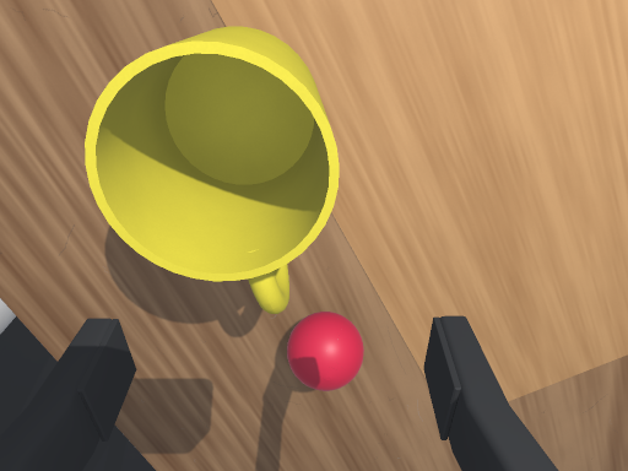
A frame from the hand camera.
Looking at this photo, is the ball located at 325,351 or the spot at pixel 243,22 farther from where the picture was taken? That would be the ball located at 325,351.
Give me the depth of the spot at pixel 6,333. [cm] The spot at pixel 6,333 sits about 128.4cm away.
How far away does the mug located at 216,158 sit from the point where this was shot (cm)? Its depth is about 21.6cm.
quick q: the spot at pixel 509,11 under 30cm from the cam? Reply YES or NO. YES
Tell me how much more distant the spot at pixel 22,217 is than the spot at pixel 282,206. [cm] Depth difference is 4.5cm.
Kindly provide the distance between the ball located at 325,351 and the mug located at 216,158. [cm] My estimate is 11.1cm.
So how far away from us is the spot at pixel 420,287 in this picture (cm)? 26.1cm or so.
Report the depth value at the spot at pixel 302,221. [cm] Its depth is about 15.7cm.
